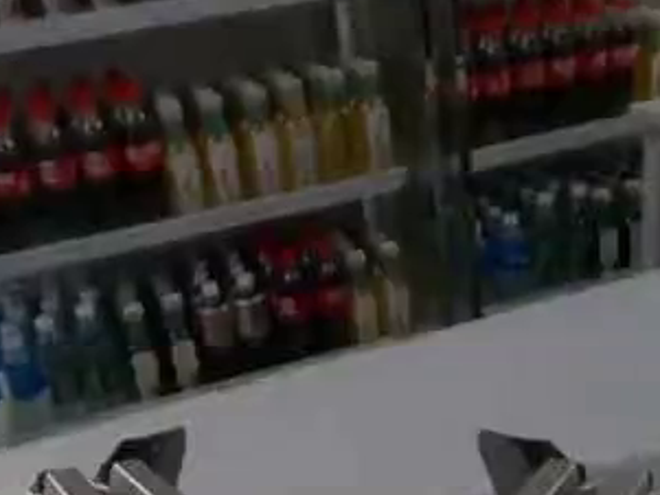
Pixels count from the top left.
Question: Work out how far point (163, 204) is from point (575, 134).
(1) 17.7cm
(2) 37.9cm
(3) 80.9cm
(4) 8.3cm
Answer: 3

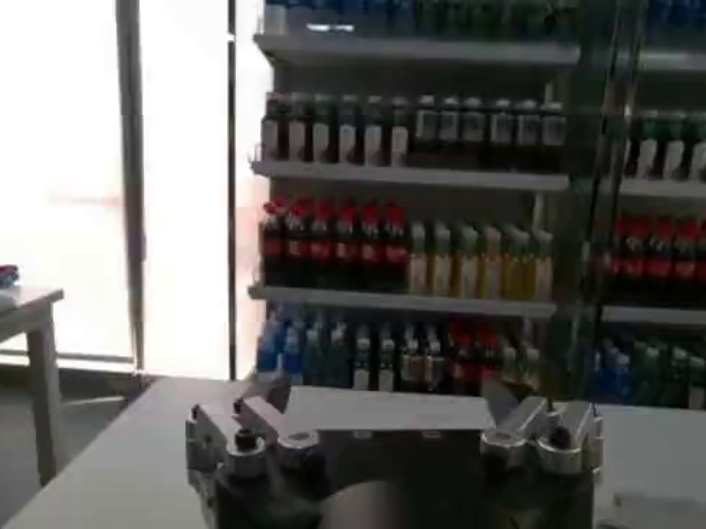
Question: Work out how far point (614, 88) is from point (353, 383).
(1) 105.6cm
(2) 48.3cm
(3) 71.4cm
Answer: 1

